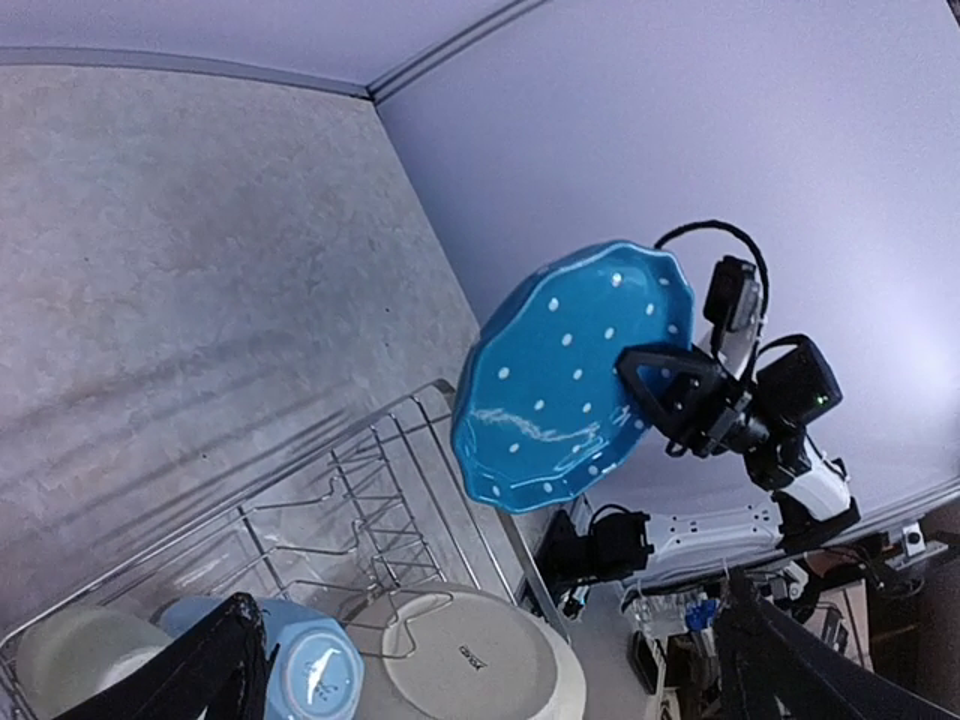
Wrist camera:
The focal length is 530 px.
Input: In terms of the image's left and right, which way does the blue plate located at (x=548, y=420) go to reach the rack located at (x=327, y=533)?
Output: left
Input: Which direction on screen, down or up, brings the rack located at (x=327, y=533) to the blue plate located at (x=548, y=420)?
Output: up
